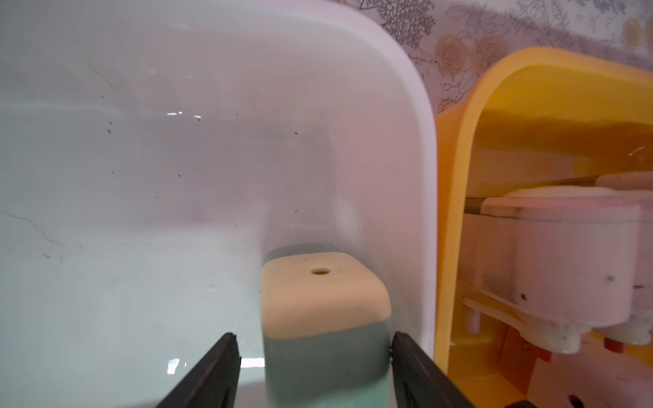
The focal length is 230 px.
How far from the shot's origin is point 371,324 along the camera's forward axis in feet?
0.28

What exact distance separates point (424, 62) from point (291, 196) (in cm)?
13.9

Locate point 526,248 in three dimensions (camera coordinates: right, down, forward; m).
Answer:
(0.112, 0.019, 0.122)

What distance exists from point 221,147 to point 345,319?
118 millimetres

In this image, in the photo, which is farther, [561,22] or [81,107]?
[561,22]

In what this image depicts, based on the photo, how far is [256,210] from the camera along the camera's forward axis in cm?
15.0

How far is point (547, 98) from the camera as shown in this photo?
0.13 m

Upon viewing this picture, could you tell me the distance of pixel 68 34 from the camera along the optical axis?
0.10 meters

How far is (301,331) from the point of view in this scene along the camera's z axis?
7.8 centimetres

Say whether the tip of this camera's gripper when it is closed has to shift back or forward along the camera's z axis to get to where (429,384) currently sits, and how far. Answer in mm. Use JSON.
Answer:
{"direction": "back", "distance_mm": 30}

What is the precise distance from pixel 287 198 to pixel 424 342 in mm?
107

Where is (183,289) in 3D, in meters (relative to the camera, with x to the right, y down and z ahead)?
(-0.085, 0.046, 0.145)

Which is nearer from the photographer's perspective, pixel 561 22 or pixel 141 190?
pixel 141 190

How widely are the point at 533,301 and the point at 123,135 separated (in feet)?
0.79

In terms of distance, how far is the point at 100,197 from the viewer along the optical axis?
0.427 ft

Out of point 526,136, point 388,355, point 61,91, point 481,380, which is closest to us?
point 388,355

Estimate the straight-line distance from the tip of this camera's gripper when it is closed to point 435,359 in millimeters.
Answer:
61

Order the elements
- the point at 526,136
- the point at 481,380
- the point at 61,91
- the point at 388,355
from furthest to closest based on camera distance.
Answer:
the point at 481,380
the point at 526,136
the point at 61,91
the point at 388,355

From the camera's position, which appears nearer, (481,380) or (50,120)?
(50,120)

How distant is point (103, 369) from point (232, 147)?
149mm

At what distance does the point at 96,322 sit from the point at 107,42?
0.14 m

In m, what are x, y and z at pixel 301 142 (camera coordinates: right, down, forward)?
(-0.011, -0.043, 0.152)

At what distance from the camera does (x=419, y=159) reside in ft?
0.33

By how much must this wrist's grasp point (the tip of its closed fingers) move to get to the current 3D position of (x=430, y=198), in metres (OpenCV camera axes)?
(0.049, -0.056, 0.005)

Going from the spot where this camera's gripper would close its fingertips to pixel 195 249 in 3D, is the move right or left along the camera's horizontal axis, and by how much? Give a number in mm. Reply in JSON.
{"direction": "left", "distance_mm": 77}

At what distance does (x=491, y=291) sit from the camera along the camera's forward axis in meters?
0.14

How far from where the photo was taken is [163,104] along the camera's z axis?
0.13 meters
